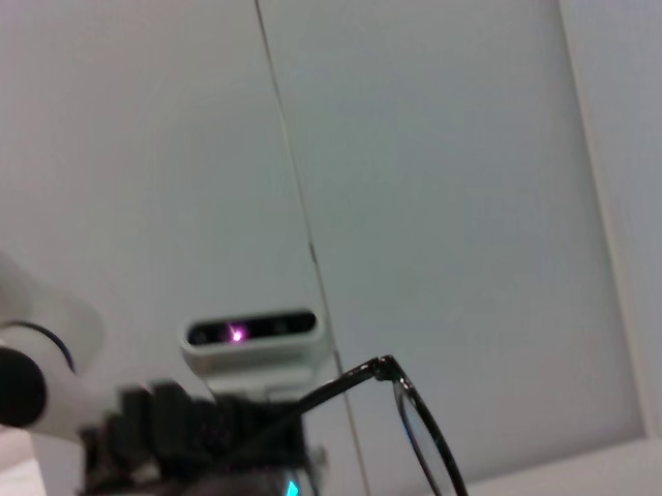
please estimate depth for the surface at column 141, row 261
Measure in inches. 31.6in
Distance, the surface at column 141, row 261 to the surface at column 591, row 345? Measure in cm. 60.8cm
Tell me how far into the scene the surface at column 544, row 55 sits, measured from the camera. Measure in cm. 82.8cm
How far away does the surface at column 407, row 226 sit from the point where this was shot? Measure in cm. 83.0cm
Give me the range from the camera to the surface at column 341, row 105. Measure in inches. 31.9in
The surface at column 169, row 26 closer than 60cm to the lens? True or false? false
